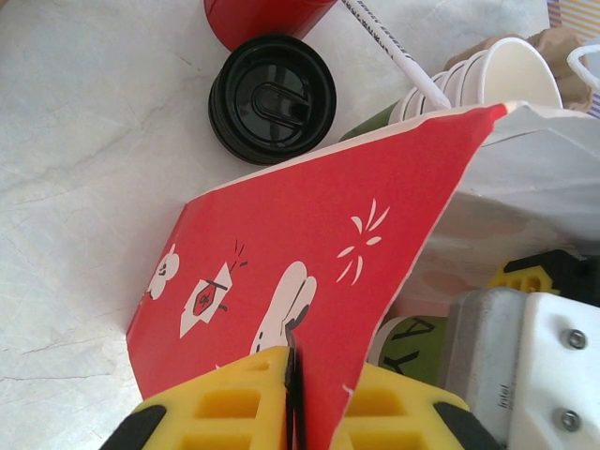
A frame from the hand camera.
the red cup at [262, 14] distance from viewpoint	26.3cm
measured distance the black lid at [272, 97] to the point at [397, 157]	21.9cm
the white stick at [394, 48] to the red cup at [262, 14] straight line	13.4cm
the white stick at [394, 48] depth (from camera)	17.2cm
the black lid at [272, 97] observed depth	28.6cm
